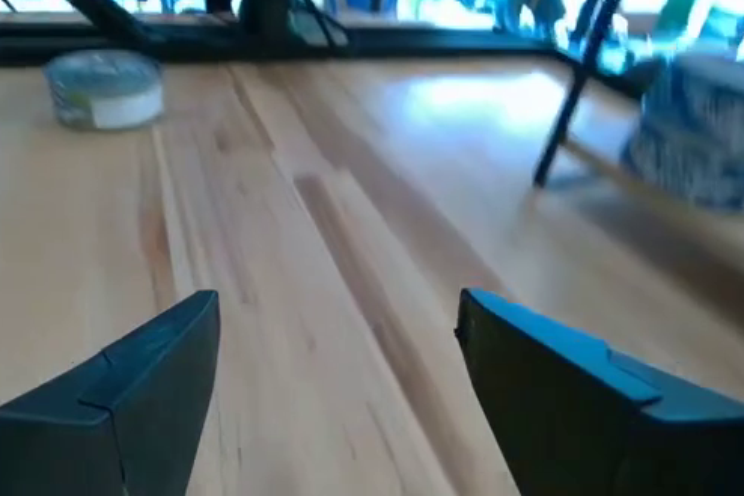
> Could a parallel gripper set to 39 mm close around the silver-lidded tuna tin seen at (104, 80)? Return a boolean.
false
